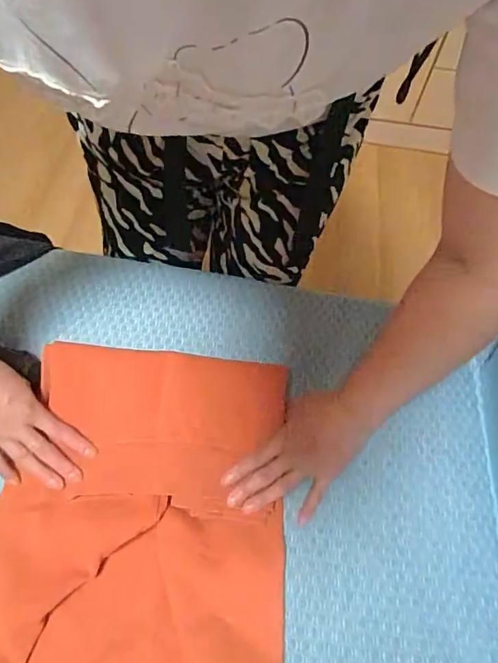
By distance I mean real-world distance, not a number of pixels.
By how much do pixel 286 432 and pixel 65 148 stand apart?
143.2cm

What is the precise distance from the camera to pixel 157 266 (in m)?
0.67

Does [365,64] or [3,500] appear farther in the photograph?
[3,500]

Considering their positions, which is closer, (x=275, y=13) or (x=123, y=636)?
(x=275, y=13)

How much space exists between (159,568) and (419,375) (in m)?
0.30

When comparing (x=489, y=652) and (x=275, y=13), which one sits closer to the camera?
(x=275, y=13)

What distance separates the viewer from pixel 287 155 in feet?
1.77

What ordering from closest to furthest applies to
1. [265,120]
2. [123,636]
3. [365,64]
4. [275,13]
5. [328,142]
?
1. [275,13]
2. [365,64]
3. [265,120]
4. [123,636]
5. [328,142]

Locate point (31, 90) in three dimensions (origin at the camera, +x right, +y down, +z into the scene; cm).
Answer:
(-69.4, -76.5, 150.3)

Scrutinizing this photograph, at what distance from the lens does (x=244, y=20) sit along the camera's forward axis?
8.97 inches

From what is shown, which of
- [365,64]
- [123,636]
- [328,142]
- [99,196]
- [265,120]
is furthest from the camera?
[99,196]

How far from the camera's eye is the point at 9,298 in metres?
0.62

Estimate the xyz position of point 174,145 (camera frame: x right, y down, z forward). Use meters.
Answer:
(-0.088, -0.215, 0.555)

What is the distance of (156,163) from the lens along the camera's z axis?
22.03 inches

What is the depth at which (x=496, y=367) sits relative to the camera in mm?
564

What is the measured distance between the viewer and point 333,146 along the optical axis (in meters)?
0.54

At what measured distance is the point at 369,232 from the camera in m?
1.53

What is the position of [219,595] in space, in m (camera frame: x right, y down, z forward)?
(-0.029, 0.245, 0.441)

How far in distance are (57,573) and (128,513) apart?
0.08 metres

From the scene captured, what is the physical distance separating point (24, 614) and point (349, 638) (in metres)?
0.30

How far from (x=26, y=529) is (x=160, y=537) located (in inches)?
5.26

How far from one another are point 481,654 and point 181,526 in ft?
0.99

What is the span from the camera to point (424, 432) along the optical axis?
22.46 inches
